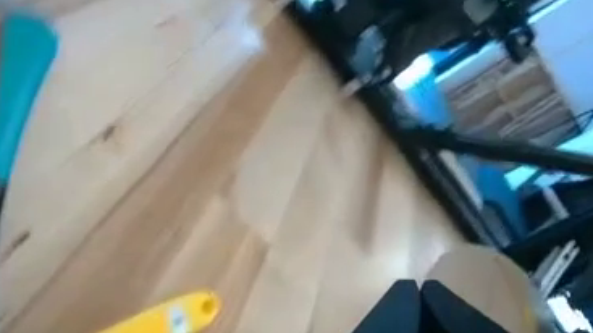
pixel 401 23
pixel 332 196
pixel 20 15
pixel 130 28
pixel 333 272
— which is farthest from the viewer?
pixel 401 23

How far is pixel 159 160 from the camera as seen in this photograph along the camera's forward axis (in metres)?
0.274

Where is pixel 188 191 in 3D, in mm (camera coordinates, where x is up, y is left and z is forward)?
(-13, 54, 278)

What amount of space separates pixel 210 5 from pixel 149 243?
0.223 metres

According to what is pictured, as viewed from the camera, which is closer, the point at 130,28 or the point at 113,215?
the point at 113,215

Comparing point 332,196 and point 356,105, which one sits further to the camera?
point 356,105

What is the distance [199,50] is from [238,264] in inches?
6.01

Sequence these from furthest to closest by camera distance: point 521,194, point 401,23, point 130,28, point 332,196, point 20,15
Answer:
point 521,194 > point 401,23 > point 332,196 > point 130,28 > point 20,15

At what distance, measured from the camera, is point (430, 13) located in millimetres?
517

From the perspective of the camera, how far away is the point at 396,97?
57.8 cm

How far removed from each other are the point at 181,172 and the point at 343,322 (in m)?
0.135

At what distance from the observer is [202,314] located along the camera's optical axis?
0.747 ft

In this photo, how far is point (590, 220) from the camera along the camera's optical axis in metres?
0.565

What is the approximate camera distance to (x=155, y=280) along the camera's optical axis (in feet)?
0.762

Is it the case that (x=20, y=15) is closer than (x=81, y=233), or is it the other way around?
(x=81, y=233)

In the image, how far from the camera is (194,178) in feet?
0.941

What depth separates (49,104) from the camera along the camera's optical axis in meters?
0.241

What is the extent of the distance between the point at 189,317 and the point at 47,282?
54 mm

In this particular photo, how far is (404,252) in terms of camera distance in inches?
17.71

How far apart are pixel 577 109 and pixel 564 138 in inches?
15.41

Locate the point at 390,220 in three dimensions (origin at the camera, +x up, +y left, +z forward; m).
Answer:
(-0.049, -0.085, 0.463)

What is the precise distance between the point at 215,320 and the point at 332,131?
0.250m

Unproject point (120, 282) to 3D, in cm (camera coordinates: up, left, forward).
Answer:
(-4.7, 6.9, 21.8)
